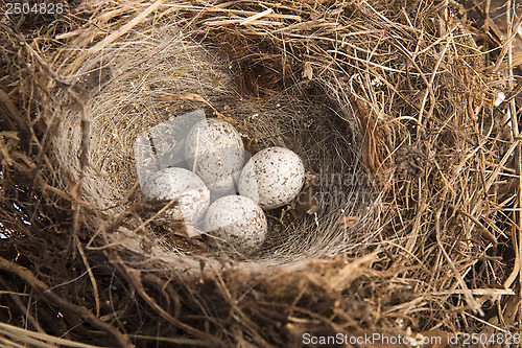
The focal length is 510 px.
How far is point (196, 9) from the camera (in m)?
0.127
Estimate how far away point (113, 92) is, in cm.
12.6
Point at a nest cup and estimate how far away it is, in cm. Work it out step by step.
Location: (176, 90)
Edges: (57, 96), (374, 196)
Size in the image = sqrt((374 - 57)^2 + (196 - 96)^2) = 332 px
Real size: about 8.3 cm
Distance = focal length * real size / size in the image = 510 * 8.3 / 332 = 12.8 cm
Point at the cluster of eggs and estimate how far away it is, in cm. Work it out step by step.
Location: (226, 183)
Edges: (148, 179), (299, 189)
Size in the image = sqrt((299 - 148)^2 + (189 - 179)^2) = 151 px
Real size: about 3.7 cm
Distance = focal length * real size / size in the image = 510 * 3.7 / 151 = 12.5 cm
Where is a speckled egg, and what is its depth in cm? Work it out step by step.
Location: (215, 154)
Edges: (205, 119), (227, 193)
Size in the image = sqrt((227 - 205)^2 + (193 - 119)^2) = 77 px
Real size: about 1.9 cm
Distance = focal length * real size / size in the image = 510 * 1.9 / 77 = 12.6 cm
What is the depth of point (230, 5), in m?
0.130
